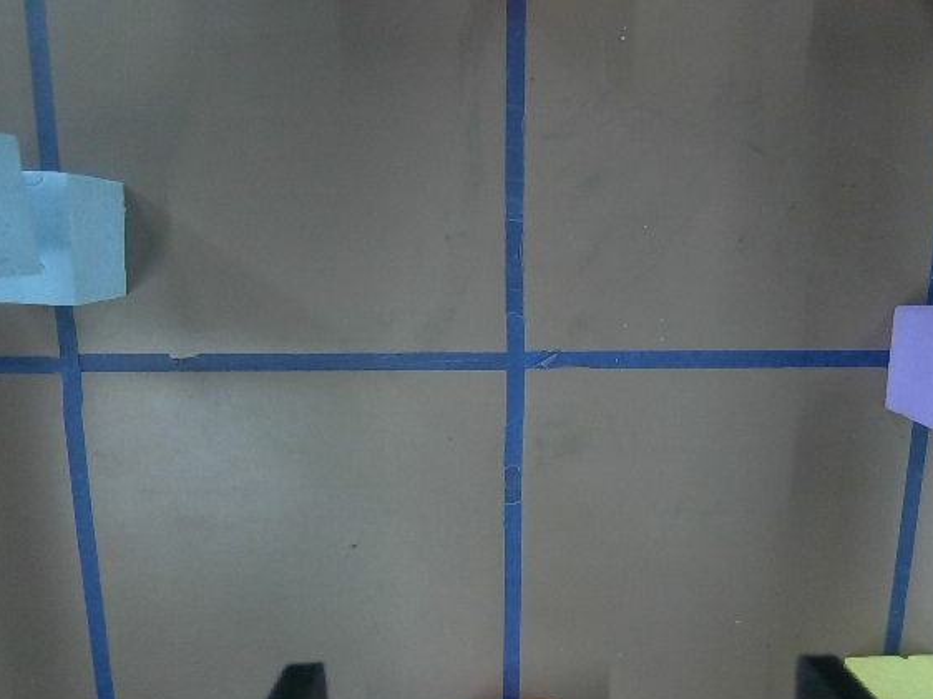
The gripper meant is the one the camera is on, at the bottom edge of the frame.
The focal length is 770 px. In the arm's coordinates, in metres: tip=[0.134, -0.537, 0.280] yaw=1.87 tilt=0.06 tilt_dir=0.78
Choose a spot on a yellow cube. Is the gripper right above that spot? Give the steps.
Yellow cube: at (922, 689)
Spot straight below the gripper: (508, 428)
Gap right in the picture ~ 0.235 m
Gap up in the picture ~ -0.151 m
Picture right, in the arm's axes = (cos(yaw), sin(yaw)) = (cos(1.87), sin(1.87)) = (-0.295, 0.956)
Picture up, in the arm's axes = (-sin(yaw), cos(yaw)) = (-0.956, -0.295)
Move = gap right * picture right + gap up * picture up = 0.235 * (-0.295, 0.956) + (-0.151) * (-0.956, -0.295) = (0.075, 0.269) m
New position = tip + move = (0.134, -0.537) + (0.075, 0.269) = (0.209, -0.268) m
Distance to move = sqrt(0.075**2 + 0.269**2) = 0.279 m
Lined up (within 0.02 m)? 0.279 >= 0.02, so no
